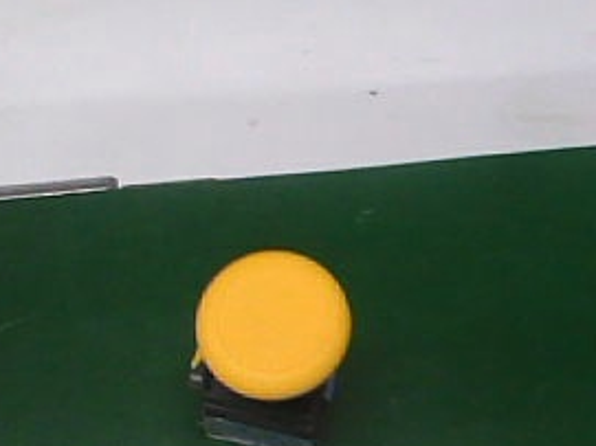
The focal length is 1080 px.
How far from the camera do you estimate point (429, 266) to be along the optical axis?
35.6cm

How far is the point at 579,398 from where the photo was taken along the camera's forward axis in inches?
13.41

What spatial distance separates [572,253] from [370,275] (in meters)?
0.069

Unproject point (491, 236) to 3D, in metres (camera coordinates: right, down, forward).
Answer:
(0.065, 0.004, 0.362)

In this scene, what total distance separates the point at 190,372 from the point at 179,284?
0.096 feet

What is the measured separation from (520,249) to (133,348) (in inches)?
5.09

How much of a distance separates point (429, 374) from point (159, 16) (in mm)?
215

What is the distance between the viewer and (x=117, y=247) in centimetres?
35.4

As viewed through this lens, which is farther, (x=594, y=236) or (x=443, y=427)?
(x=594, y=236)

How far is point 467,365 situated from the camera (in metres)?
0.343

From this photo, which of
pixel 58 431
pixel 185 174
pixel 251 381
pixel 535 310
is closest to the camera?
pixel 251 381

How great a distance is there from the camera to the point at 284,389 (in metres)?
0.283

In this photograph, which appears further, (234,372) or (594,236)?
(594,236)

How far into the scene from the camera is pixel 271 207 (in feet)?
1.186

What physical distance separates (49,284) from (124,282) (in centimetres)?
2.3

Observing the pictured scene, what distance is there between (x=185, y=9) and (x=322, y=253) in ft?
0.550

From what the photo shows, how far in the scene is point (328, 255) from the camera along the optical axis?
35.6 centimetres

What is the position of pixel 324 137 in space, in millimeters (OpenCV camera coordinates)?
(11, -36, 449)

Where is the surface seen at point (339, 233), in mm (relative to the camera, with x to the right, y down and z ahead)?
(14, 4, 359)

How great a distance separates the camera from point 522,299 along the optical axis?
13.89 inches

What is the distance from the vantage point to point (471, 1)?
0.485 metres

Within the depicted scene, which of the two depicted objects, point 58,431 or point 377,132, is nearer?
point 58,431

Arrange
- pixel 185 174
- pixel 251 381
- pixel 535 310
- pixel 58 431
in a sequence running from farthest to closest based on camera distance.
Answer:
pixel 185 174 > pixel 535 310 > pixel 58 431 > pixel 251 381
